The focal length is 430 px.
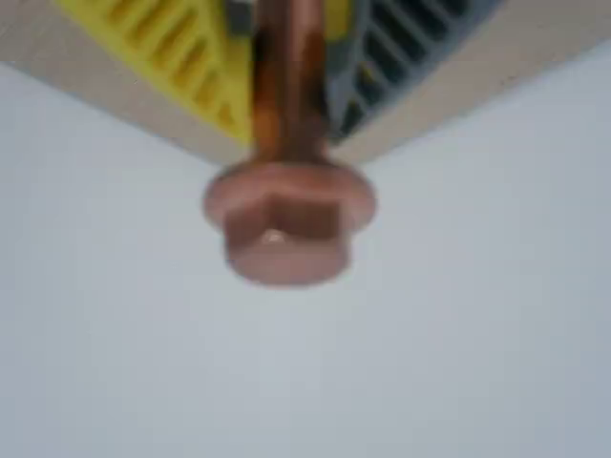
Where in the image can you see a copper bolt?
(285, 218)

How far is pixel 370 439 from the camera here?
436mm
